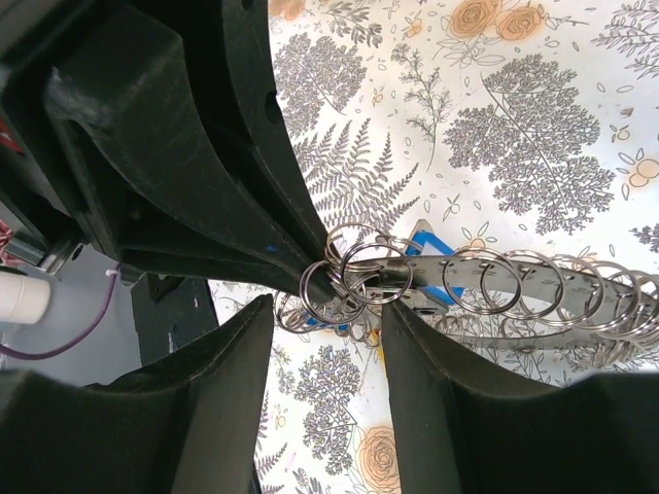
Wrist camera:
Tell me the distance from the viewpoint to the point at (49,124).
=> The point at (49,124) sits about 6.2 cm away.
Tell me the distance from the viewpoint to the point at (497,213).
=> The point at (497,213) sits about 25.4 cm away.
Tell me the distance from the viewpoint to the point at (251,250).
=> The point at (251,250) sits about 11.8 cm away.
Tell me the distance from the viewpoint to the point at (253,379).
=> The point at (253,379) sits about 11.1 cm away.
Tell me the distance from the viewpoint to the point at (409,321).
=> The point at (409,321) sits about 11.3 cm away.
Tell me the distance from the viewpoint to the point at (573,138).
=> The point at (573,138) sits about 23.9 cm away.
